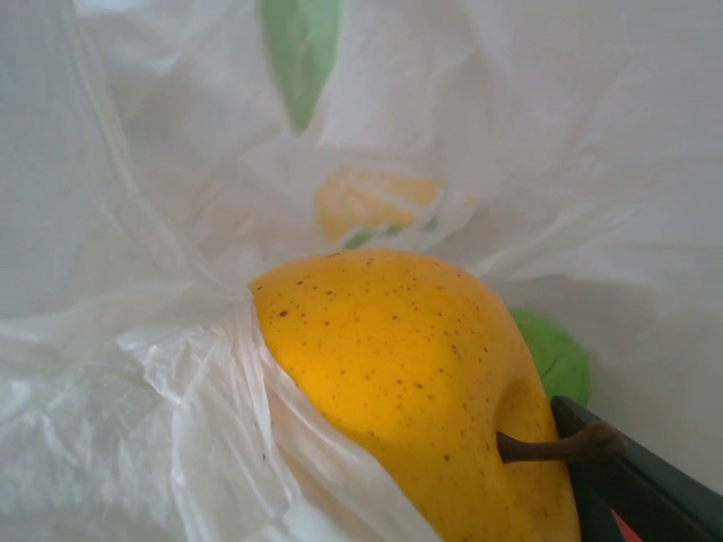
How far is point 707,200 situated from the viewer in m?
0.27

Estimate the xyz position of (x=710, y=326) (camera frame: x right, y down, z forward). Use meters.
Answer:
(0.182, 0.030, 0.228)

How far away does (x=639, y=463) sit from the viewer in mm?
68

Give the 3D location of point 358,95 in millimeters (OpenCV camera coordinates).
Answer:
(0, -102, 262)

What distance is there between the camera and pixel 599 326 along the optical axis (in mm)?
246

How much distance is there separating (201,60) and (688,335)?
31.8cm

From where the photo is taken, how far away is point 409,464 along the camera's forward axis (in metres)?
0.06

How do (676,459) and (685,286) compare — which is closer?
(676,459)

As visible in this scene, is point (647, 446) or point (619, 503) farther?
point (647, 446)

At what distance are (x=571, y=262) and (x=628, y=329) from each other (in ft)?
0.17

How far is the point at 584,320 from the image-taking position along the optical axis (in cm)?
25.1

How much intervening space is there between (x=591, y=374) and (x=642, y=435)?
0.04 meters

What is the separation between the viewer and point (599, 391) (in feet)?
0.74

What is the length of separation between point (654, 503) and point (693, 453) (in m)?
0.18

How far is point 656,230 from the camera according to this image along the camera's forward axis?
269 mm

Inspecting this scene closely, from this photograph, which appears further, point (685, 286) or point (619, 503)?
point (685, 286)

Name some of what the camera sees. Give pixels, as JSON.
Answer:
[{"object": "yellow fruit", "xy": [407, 384]}]

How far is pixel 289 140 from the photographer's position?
25.8 centimetres
